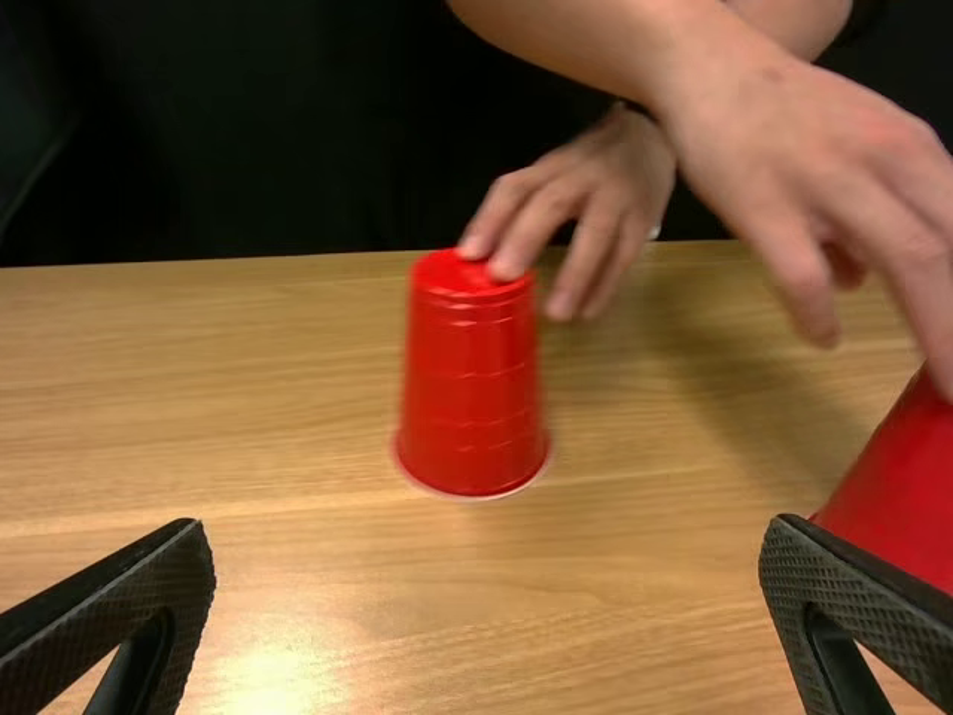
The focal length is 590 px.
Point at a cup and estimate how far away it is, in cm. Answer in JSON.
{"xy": [471, 435], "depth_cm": 30.4}
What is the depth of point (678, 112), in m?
0.255
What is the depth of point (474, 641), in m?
0.244
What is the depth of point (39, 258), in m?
0.631
